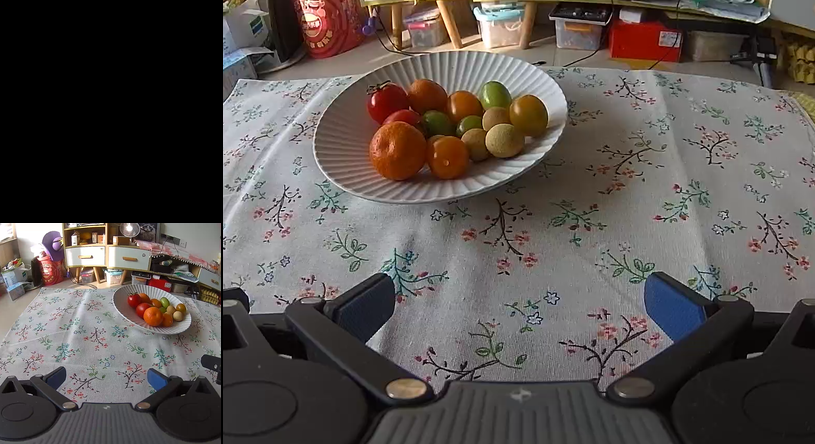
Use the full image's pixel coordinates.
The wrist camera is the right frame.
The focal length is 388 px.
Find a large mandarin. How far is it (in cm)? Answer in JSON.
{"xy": [397, 149], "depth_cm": 24.6}
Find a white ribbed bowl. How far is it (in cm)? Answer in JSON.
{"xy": [347, 123], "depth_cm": 30.5}
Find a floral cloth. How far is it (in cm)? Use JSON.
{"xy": [678, 196], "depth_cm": 26.5}
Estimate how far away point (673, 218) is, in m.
0.252
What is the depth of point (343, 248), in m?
0.254
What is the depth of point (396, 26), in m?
1.168
